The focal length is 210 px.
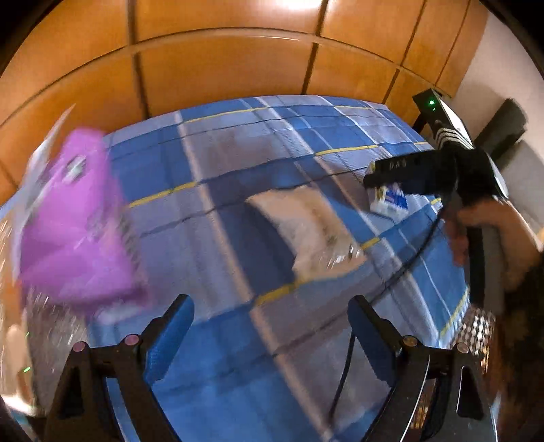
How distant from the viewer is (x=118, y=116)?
0.281m

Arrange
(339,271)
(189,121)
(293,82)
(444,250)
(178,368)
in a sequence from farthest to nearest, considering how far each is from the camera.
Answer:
(293,82) → (189,121) → (444,250) → (339,271) → (178,368)

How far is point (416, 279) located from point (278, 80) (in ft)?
1.606

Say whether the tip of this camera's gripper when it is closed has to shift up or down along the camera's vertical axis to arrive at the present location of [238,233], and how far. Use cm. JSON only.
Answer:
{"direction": "up", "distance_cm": 3.9}

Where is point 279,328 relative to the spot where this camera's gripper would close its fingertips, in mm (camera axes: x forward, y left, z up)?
(38, -8, -44)

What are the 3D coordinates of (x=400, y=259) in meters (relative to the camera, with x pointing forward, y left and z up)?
(0.221, -0.160, -0.027)

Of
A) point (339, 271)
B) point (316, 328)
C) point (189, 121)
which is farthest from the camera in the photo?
point (189, 121)

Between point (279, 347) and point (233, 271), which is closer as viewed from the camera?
point (279, 347)

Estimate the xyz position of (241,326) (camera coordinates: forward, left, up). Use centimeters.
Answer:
(16.5, 2.4, -7.5)

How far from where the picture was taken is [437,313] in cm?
18.8

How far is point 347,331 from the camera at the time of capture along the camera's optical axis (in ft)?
0.565

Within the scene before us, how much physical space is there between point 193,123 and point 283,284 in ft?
0.985

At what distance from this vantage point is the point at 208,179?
243 millimetres

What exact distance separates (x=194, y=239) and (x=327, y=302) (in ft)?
0.472

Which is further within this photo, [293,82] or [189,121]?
[293,82]

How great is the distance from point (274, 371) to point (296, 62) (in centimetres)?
56.7

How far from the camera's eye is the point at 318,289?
0.192 metres

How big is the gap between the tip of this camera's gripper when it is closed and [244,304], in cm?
5.6

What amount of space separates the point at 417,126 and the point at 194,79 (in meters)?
1.068

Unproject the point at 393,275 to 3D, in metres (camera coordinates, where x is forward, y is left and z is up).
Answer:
(0.209, -0.142, -0.044)

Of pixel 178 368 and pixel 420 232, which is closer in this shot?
pixel 178 368

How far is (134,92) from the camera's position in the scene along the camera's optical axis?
0.261 meters

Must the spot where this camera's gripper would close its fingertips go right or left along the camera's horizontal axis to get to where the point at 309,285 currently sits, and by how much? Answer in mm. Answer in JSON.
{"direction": "right", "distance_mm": 38}

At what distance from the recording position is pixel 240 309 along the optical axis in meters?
0.173

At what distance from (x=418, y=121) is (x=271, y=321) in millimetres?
1176

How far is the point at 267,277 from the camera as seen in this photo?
7.57 inches

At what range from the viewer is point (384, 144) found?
0.366 meters
